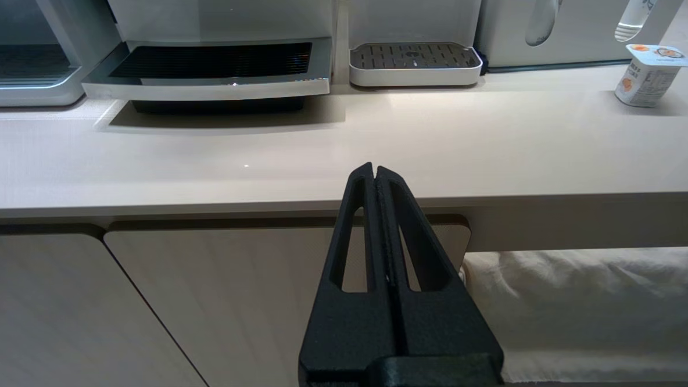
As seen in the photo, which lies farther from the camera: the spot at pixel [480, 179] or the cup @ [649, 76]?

The cup @ [649, 76].

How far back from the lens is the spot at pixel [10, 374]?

0.642 metres.

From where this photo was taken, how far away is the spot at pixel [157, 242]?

0.412 metres.

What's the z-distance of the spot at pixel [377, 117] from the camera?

0.489 metres.

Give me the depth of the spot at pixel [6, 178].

0.414 metres.

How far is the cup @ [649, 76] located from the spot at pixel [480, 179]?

0.282 metres.

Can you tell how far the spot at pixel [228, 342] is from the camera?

0.581 metres.

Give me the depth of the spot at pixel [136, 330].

0.547 metres.

